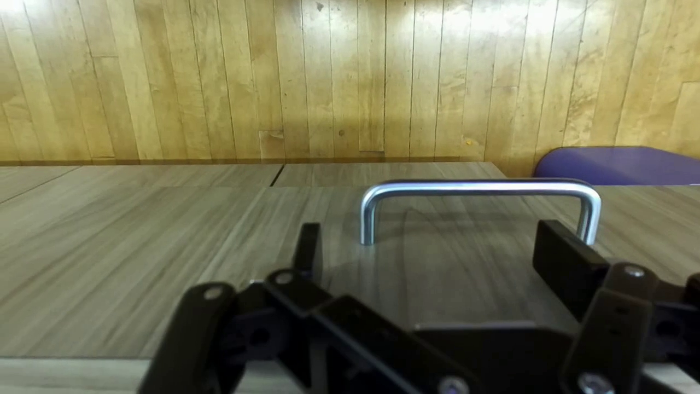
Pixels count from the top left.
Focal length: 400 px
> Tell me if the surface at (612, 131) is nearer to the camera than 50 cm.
No
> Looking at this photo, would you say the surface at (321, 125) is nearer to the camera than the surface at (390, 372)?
No
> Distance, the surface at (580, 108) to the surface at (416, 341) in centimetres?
96.3 cm
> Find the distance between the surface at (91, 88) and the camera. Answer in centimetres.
88.7 cm
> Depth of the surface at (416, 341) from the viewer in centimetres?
8.0 cm
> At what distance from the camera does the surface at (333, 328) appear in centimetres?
8.7 cm
